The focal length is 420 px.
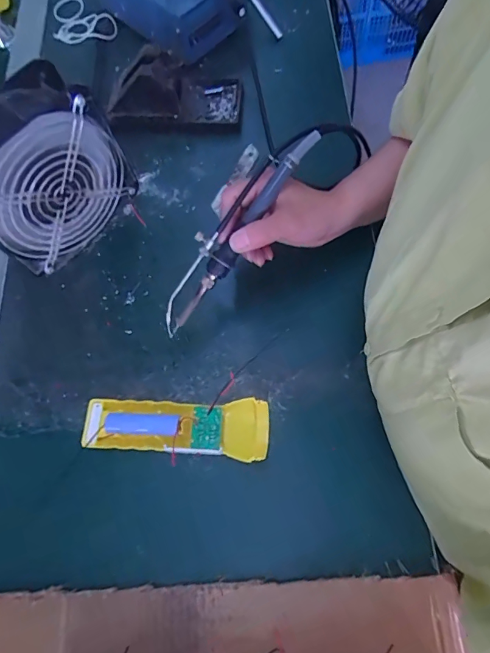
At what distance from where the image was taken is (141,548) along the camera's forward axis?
1.190 ft

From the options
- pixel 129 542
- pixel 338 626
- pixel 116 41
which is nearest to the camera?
pixel 338 626

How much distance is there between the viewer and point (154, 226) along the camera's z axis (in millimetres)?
463

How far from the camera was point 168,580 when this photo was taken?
0.35 m

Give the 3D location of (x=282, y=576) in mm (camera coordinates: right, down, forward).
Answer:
(31, 201, 344)

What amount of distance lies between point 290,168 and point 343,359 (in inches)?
7.12

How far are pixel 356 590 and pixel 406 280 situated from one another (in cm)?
24.4

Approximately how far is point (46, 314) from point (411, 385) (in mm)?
354

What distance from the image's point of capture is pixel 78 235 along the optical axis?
44.1cm

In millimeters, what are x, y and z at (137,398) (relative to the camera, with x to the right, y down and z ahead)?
(-101, 67, 403)

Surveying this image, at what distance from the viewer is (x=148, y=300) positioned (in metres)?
0.44

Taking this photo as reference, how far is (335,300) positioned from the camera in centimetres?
42.5

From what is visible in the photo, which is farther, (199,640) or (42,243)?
(42,243)

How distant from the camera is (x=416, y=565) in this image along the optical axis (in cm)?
33.9

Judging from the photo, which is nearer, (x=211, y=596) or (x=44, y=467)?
(x=211, y=596)

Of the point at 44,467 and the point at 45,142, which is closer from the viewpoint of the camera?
the point at 45,142

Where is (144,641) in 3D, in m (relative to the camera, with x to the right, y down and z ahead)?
(-0.076, 0.240, 0.333)

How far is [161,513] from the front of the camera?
0.37 m

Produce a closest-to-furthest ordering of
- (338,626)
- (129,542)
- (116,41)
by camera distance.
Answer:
(338,626)
(129,542)
(116,41)

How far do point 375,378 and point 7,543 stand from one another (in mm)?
343

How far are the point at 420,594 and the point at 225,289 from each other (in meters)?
0.31

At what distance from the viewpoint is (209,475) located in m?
0.38

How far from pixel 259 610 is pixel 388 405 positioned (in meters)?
0.19
